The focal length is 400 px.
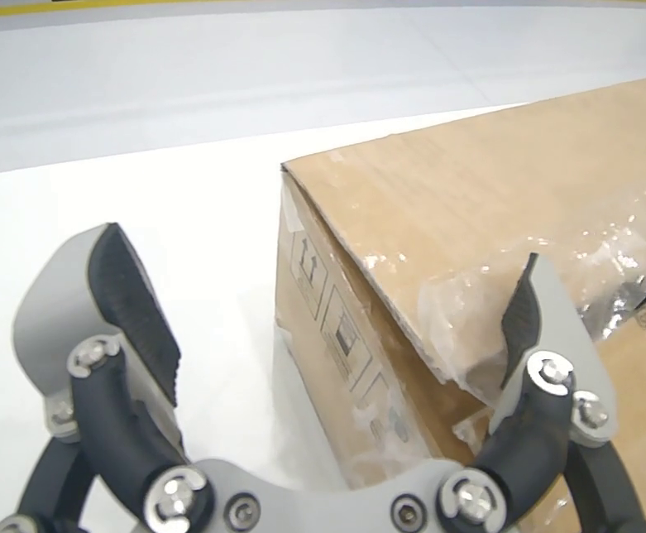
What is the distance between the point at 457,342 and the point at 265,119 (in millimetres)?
1412

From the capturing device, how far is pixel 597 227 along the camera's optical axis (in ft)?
0.504

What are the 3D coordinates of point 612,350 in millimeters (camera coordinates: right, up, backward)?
(97, -28, -131)

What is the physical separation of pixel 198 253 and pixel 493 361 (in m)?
0.271

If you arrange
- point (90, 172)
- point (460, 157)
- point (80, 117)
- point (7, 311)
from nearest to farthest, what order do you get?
point (460, 157) → point (7, 311) → point (90, 172) → point (80, 117)

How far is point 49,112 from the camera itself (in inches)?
50.88

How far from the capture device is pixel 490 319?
12.1 cm

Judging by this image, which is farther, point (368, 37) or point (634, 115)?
point (368, 37)

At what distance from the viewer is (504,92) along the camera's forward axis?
1.680 metres

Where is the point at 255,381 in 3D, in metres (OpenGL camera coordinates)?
(-0.047, -0.080, -0.284)

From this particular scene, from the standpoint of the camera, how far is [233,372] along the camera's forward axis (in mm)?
286

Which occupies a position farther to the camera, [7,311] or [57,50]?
[57,50]

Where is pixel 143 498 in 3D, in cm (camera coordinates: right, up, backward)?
(-3.0, -3.8, -6.7)

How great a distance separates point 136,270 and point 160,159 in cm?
31.8

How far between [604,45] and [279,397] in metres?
2.805

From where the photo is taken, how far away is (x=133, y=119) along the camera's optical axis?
51.89 inches

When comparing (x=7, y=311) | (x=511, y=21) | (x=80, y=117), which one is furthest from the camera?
(x=511, y=21)

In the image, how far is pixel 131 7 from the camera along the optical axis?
1.729 meters

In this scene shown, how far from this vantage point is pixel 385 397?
5.70 inches

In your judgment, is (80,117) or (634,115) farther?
(80,117)

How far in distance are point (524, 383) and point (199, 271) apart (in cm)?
28.1

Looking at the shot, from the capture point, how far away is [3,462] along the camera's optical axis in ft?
0.787

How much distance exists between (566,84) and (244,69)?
4.933 ft
